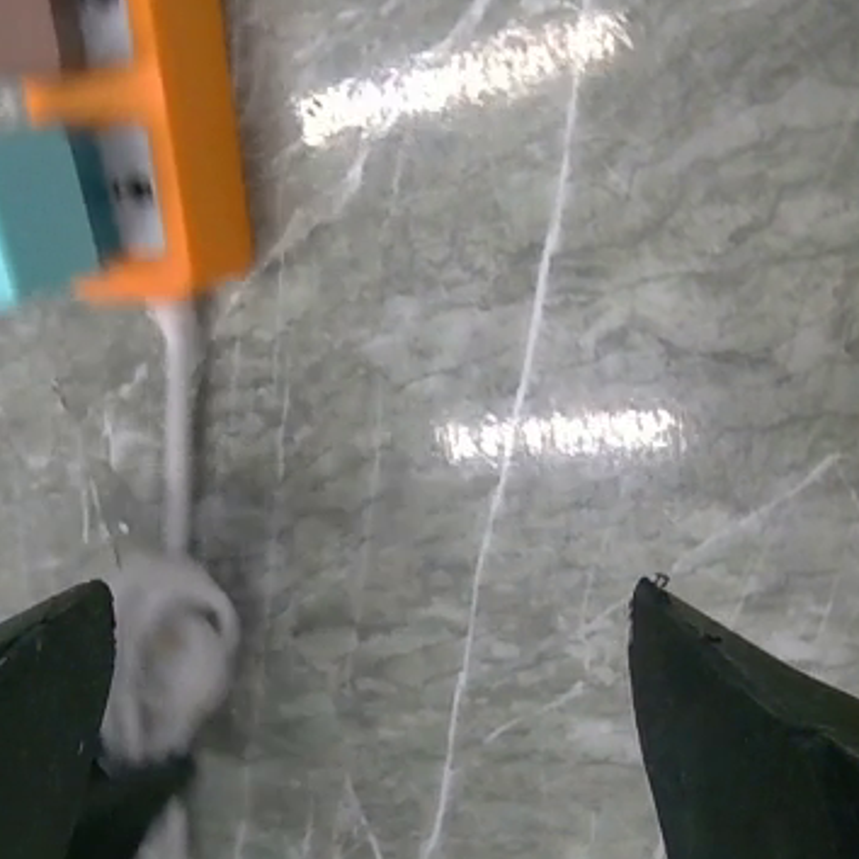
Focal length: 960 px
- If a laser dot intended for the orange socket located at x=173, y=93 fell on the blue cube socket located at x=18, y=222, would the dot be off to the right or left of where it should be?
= left
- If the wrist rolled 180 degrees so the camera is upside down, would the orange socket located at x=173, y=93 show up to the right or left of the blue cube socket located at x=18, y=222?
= left
